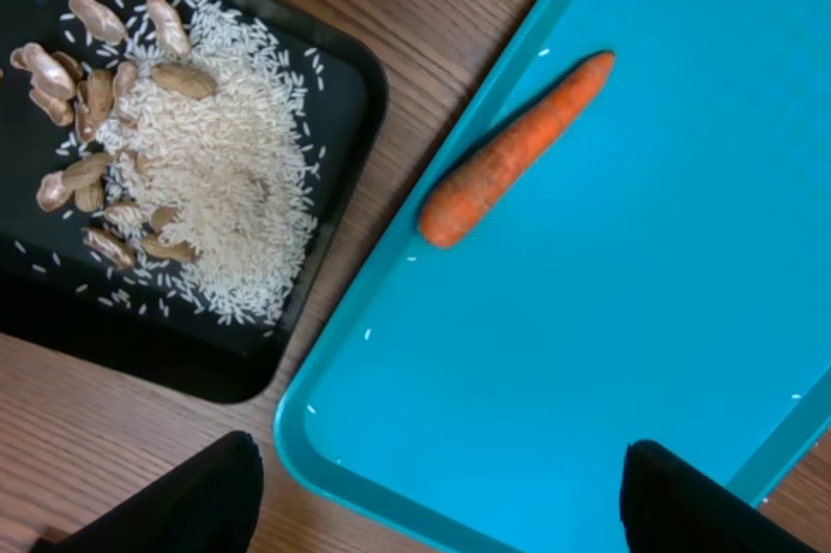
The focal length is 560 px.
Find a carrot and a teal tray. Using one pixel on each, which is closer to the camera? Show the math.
Carrot: pixel (463, 197), depth ≈ 27.0 cm
Teal tray: pixel (699, 274), depth ≈ 32.4 cm
Compare the depths: 27.0 < 32.4
Closer to the camera: carrot
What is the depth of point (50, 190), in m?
0.27
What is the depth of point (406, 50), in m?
0.28
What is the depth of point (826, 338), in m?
0.35
